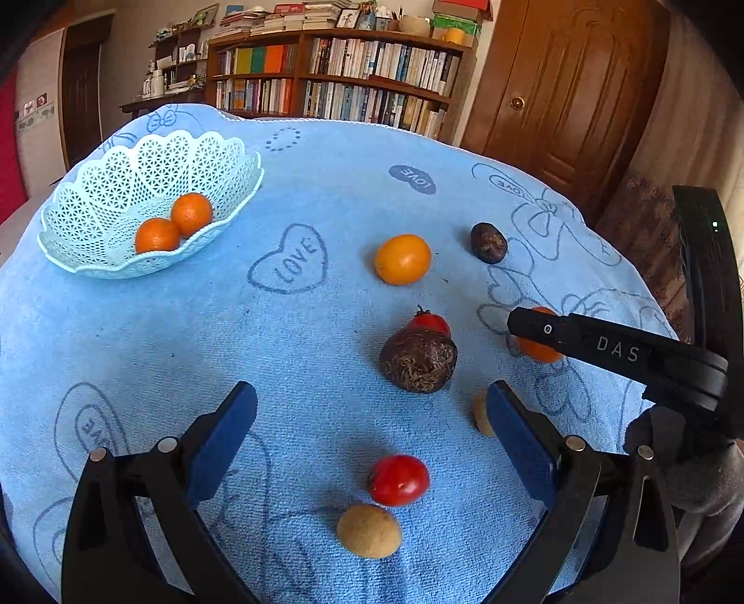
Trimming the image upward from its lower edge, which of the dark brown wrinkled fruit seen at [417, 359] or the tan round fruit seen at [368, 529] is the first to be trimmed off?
the tan round fruit
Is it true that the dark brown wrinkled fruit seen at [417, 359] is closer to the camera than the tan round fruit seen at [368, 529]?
no
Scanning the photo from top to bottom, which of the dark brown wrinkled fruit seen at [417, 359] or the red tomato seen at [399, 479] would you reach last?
the red tomato
